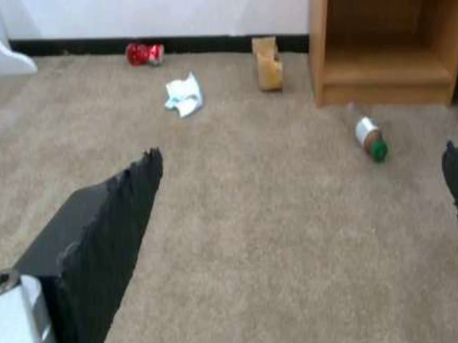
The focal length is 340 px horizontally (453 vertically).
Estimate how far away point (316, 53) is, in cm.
100.8
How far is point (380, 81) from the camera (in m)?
0.974
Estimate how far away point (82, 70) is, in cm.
116.0
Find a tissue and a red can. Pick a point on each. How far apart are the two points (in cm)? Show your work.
Tissue: pixel (183, 94), depth: about 101.0 cm
Red can: pixel (145, 53), depth: about 115.8 cm
Offset in the image plane: about 21.4 cm
Depth offset = 115.8 - 101.0 = 14.8 cm
Straight-line distance = sqrt(offset in the image plane^2 + depth offset^2) = sqrt(21.4^2 + 14.8^2) = 26.0 cm
